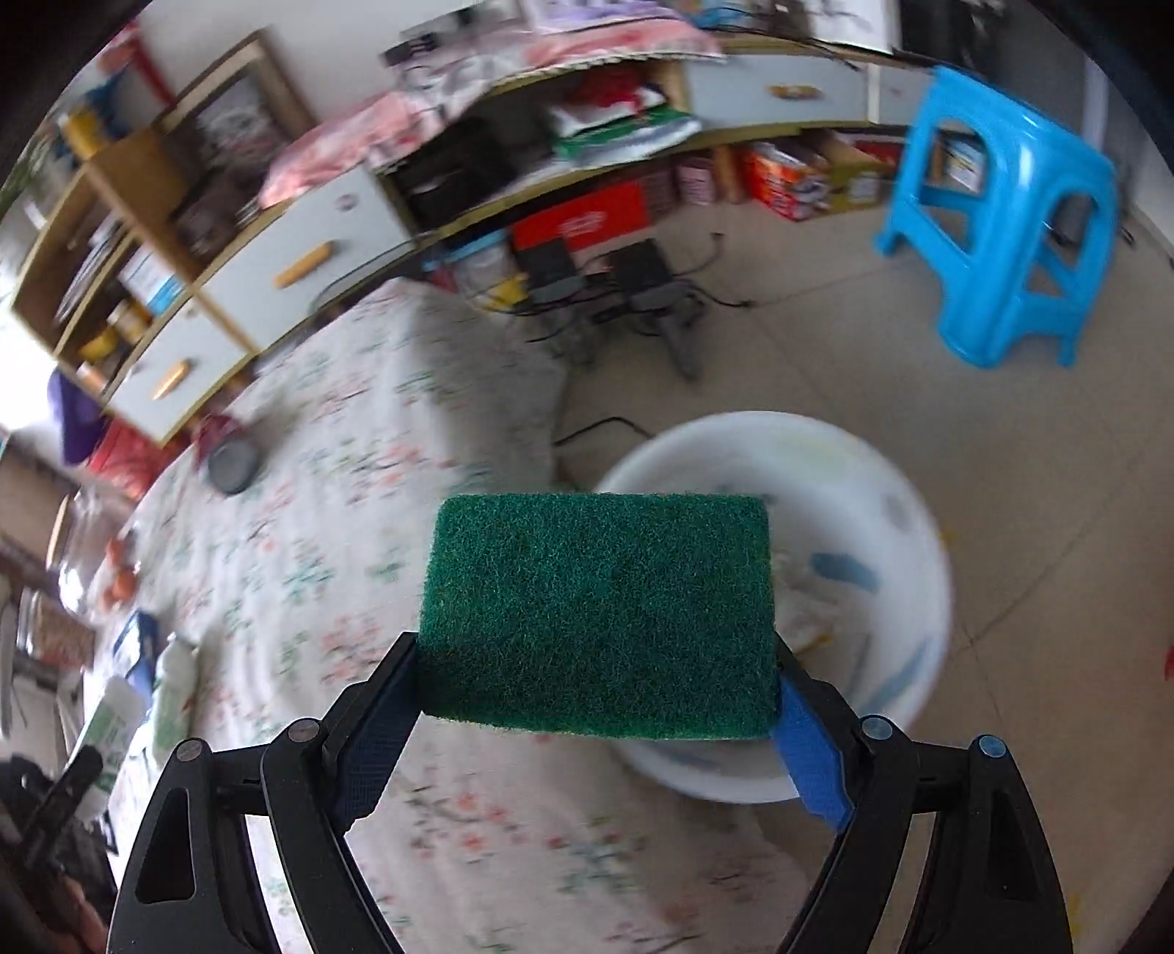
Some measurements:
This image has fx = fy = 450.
ok so the white bucket located at 837,501 and the sponge located at 585,614, which one is further away from the camera in this shot
the white bucket

Wider than 2 centimeters? I mean the sponge located at 585,614.
yes

